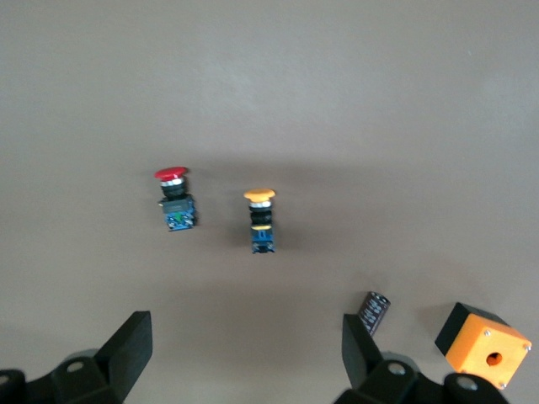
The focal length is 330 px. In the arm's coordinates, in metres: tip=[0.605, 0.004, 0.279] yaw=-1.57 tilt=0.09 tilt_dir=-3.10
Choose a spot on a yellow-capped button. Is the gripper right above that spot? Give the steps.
Yellow-capped button: pixel (260, 220)
Where the gripper would land: (260, 209)
Error right in the picture ≈ 0.000 m
Error up in the picture ≈ -0.013 m
Picture right, in the arm's axes = (cos(yaw), sin(yaw)) = (cos(-1.57), sin(-1.57)) = (0.001, -1.000)
Picture up, in the arm's axes = (-sin(yaw), cos(yaw)) = (1.000, 0.001)
Move = error right × picture right + error up × picture up = 0.000 × (0.001, -1.000) + (-0.013) × (1.000, 0.001) = (-0.013, 0.000) m
Target = tip + move = (0.605, 0.004) + (-0.013, 0.000) = (0.592, 0.004) m
Distance to move = √((-0.013)² + 0.000²) = 0.013 m
Lined up (within 0.02 m)? 0.013 < 0.02, so yes
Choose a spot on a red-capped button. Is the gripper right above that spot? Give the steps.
Red-capped button: pixel (173, 197)
Where the gripper would land: (260, 209)
Error right in the picture ≈ -0.110 m
Error up in the picture ≈ 0.017 m
Picture right, in the arm's axes = (cos(yaw), sin(yaw)) = (cos(-1.57), sin(-1.57)) = (0.001, -1.000)
Picture up, in the arm's axes = (-sin(yaw), cos(yaw)) = (1.000, 0.001)
Move = error right × picture right + error up × picture up = -0.110 × (0.001, -1.000) + 0.017 × (1.000, 0.001) = (0.017, 0.110) m
Target = tip + move = (0.605, 0.004) + (0.017, 0.110) = (0.622, 0.114) m
Distance to move = √(0.017² + 0.110²) = 0.111 m
Lined up (within 0.02 m)? 0.111 ≥ 0.02, so no
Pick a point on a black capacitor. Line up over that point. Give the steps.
Black capacitor: pixel (375, 312)
Where the gripper would land: (260, 209)
Error right in the picture ≈ 0.156 m
Error up in the picture ≈ -0.150 m
Picture right, in the arm's axes = (cos(yaw), sin(yaw)) = (cos(-1.57), sin(-1.57)) = (0.001, -1.000)
Picture up, in the arm's axes = (-sin(yaw), cos(yaw)) = (1.000, 0.001)
Move = error right × picture right + error up × picture up = 0.156 × (0.001, -1.000) + (-0.150) × (1.000, 0.001) = (-0.150, -0.156) m
Target = tip + move = (0.605, 0.004) + (-0.150, -0.156) = (0.455, -0.152) m
Distance to move = √((-0.150)² + (-0.156)²) = 0.216 m
Lined up before the move (within 0.02 m)? 0.216 ≥ 0.02, so no
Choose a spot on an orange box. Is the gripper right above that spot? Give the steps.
Orange box: pixel (484, 349)
Where the gripper would land: (260, 209)
Error right in the picture ≈ 0.292 m
Error up in the picture ≈ -0.187 m
Picture right, in the arm's axes = (cos(yaw), sin(yaw)) = (cos(-1.57), sin(-1.57)) = (0.001, -1.000)
Picture up, in the arm's axes = (-sin(yaw), cos(yaw)) = (1.000, 0.001)
Move = error right × picture right + error up × picture up = 0.292 × (0.001, -1.000) + (-0.187) × (1.000, 0.001) = (-0.187, -0.292) m
Target = tip + move = (0.605, 0.004) + (-0.187, -0.292) = (0.418, -0.288) m
Distance to move = √((-0.187)² + (-0.292)²) = 0.347 m
Lined up (within 0.02 m)? 0.347 ≥ 0.02, so no
